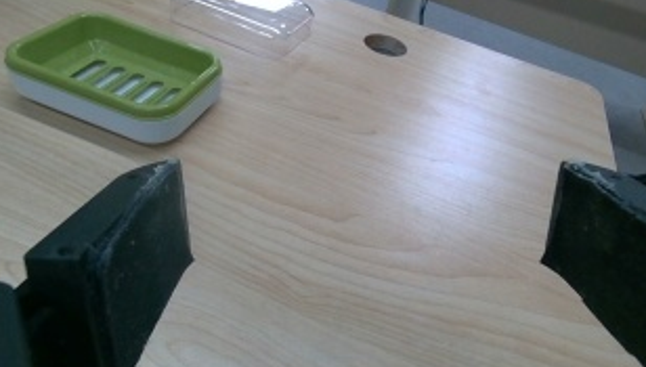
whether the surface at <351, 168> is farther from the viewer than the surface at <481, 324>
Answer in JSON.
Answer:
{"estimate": true}
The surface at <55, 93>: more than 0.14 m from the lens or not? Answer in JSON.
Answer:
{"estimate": true}
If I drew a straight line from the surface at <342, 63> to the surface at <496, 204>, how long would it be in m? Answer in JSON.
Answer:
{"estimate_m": 0.207}
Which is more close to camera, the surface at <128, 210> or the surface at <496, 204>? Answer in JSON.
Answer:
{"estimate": "surface at <128, 210>"}
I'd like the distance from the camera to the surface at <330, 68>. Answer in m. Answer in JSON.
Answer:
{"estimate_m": 0.440}
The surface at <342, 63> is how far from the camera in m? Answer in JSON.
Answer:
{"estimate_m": 0.448}
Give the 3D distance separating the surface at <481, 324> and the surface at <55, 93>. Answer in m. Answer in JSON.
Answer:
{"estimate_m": 0.308}
